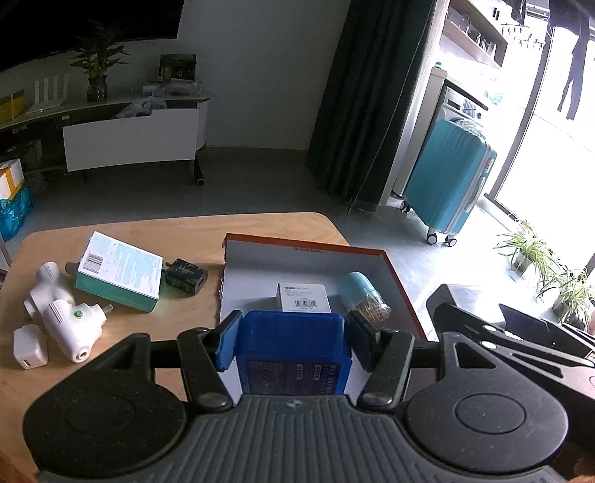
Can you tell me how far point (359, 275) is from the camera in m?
0.331

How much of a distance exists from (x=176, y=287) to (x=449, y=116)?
1649 mm

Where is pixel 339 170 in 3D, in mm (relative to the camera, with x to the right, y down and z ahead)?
(203, -412, 1312)

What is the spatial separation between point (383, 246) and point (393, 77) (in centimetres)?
73.5

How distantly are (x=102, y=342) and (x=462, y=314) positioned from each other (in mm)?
315

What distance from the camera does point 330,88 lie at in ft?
4.225

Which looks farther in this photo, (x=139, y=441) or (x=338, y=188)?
(x=338, y=188)

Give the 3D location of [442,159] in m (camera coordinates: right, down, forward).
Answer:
(0.707, -0.466, 1.177)

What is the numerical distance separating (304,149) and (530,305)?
162.4 cm

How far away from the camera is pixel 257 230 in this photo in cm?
43.6

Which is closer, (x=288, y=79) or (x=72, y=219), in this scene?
(x=72, y=219)

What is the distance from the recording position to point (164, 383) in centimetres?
22.0

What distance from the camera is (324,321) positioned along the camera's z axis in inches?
4.79

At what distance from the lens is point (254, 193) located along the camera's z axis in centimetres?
127.8

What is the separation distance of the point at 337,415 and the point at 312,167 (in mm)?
1575

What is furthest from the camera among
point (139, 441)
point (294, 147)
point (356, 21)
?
point (294, 147)

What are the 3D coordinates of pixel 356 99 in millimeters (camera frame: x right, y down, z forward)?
(272, -723, 1130)

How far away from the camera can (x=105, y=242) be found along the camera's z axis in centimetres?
25.9

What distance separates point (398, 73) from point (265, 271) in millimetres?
1032

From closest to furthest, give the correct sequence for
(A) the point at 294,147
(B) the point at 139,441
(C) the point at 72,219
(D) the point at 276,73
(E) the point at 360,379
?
(B) the point at 139,441, (E) the point at 360,379, (C) the point at 72,219, (D) the point at 276,73, (A) the point at 294,147

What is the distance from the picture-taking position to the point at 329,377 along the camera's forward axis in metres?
0.113

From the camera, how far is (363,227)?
126.2cm

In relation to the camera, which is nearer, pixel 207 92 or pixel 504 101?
pixel 207 92
